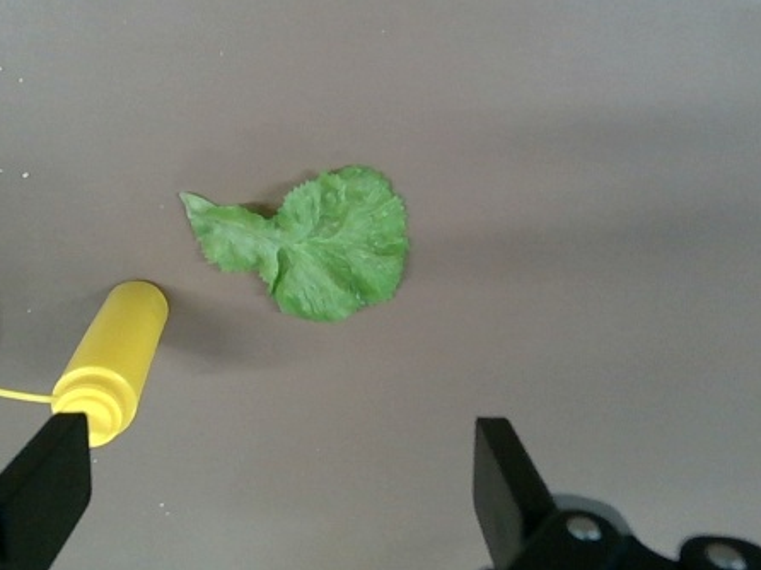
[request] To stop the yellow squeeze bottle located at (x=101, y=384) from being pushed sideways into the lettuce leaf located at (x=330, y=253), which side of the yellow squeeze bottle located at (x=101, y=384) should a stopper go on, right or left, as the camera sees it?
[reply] right
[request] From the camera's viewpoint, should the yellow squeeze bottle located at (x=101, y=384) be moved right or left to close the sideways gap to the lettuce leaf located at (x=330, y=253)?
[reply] right
